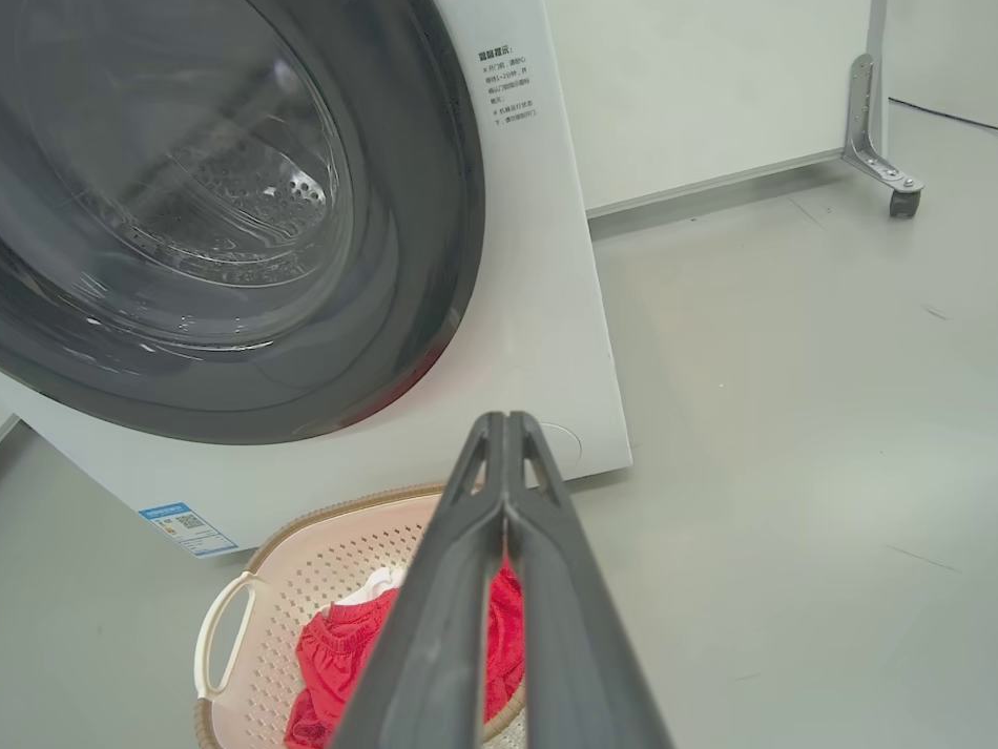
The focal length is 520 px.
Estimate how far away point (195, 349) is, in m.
0.477
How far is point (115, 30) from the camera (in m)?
0.336
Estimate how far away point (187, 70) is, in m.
0.362
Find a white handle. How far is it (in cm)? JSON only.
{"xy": [210, 690], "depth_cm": 42.0}
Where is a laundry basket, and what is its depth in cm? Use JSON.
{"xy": [317, 559], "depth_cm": 53.5}
